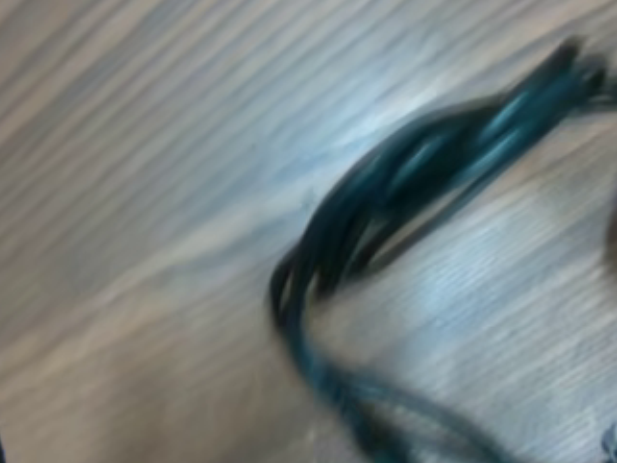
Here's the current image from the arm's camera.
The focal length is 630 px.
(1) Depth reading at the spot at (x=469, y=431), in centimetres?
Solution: 21.6
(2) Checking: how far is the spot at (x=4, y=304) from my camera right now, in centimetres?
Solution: 22.9
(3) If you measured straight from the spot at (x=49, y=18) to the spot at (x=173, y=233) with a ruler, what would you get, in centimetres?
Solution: 9.5
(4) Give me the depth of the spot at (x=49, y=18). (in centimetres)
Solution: 23.7
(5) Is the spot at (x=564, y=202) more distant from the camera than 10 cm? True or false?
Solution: true
